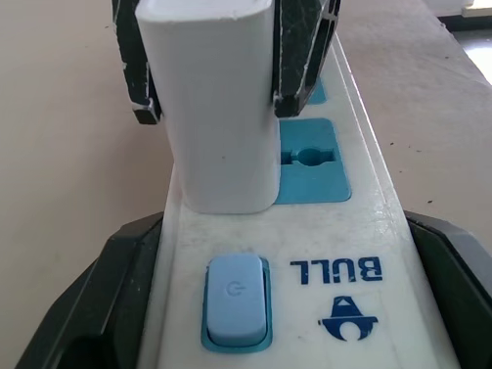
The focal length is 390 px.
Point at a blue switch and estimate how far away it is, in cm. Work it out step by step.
Location: (237, 302)
Endpoints: (236, 253), (236, 346)
Size in pixels = 346 − 253 = 93 px
True size ≈ 1.9 cm
Distance = focal length × true size / size in pixels = 390 × 1.9 / 93 = 8.0 cm
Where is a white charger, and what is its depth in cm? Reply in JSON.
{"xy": [217, 107], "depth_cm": 6.9}
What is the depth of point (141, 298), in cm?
7.5
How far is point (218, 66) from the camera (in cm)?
6.3
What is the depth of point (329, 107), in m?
0.120
